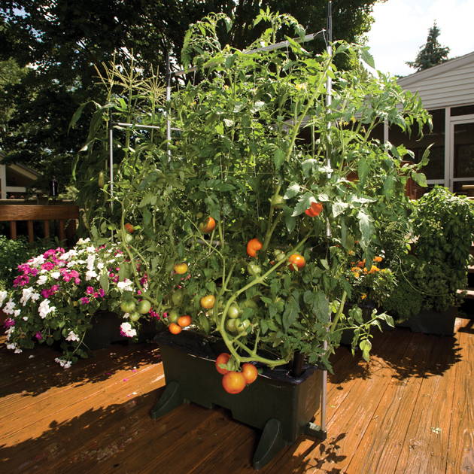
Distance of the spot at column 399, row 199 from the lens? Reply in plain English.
That's 6.3 feet.

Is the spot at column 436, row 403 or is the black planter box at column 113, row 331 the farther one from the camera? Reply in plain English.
The black planter box at column 113, row 331 is further.

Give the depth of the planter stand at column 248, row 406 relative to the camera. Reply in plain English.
7.0 feet from the camera.

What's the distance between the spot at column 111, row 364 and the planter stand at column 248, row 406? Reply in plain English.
Roughly 3.3 feet.

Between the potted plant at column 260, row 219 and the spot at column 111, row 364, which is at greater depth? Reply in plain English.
That would be the spot at column 111, row 364.

